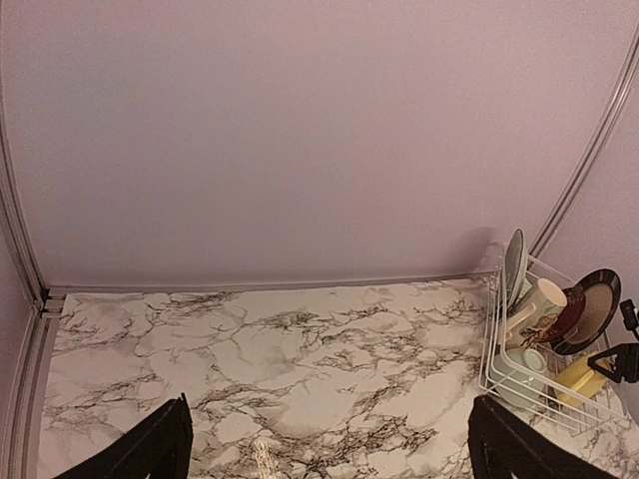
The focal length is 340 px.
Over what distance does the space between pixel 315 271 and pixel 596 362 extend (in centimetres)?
56.0

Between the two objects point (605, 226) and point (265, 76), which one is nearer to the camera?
point (265, 76)

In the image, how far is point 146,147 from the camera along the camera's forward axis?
39.3cm

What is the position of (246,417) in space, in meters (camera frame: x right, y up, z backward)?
(-0.104, -0.223, -0.392)

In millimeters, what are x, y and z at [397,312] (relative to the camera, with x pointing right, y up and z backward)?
(138, -128, -628)

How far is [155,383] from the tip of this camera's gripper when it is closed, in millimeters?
398

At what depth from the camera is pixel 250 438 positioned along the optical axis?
37.0 centimetres

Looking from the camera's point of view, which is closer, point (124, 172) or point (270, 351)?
point (124, 172)

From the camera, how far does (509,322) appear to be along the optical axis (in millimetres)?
538

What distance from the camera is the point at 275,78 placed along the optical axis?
0.395 meters

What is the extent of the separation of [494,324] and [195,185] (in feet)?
2.041

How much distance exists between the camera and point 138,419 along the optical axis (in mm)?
341

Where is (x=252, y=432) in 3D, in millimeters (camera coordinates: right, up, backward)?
(-94, -237, -378)

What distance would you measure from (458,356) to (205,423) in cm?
44.7

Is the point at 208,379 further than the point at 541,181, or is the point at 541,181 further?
the point at 541,181

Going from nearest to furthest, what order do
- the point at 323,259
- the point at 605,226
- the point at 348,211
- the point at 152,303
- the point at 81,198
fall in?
1. the point at 81,198
2. the point at 152,303
3. the point at 348,211
4. the point at 323,259
5. the point at 605,226

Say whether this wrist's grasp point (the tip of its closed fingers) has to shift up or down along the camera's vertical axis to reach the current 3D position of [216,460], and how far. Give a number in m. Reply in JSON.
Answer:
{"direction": "down", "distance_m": 0.204}

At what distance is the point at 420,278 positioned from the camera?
73.8 centimetres

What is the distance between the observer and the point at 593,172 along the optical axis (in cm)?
69.5

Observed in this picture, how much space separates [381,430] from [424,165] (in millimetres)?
433

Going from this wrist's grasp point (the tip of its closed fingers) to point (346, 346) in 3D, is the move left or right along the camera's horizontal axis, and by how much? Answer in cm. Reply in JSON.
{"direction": "right", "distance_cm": 3.3}

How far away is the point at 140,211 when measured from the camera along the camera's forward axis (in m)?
0.444

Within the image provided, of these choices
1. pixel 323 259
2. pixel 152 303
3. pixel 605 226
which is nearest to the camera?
pixel 152 303

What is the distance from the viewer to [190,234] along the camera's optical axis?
498mm

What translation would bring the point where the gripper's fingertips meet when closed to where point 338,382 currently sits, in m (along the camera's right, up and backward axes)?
(0.018, -0.150, -0.381)

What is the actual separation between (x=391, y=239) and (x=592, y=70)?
0.626 metres

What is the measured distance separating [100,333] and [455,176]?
26.24 inches
